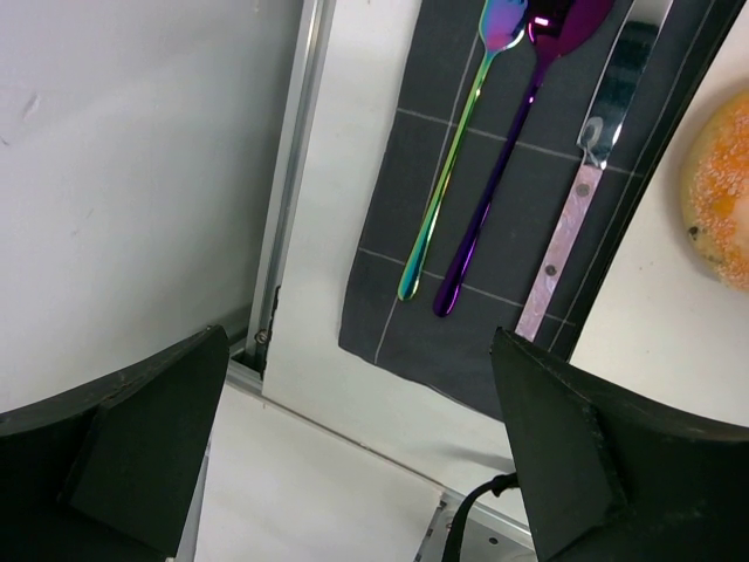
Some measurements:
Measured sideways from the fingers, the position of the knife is 131 mm to the right.
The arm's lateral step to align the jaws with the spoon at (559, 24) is 97 mm to the right.
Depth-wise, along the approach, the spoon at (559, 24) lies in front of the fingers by 157 mm.
